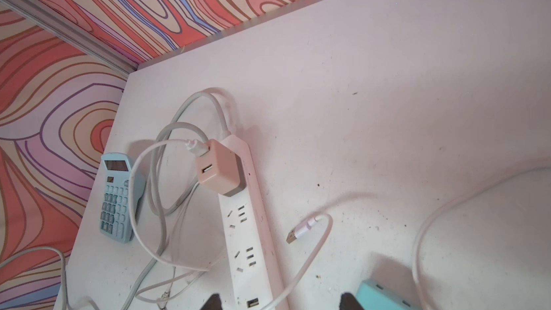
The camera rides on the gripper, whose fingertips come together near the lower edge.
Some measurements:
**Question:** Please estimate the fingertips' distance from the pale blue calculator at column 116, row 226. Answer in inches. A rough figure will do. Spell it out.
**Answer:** Seventeen inches

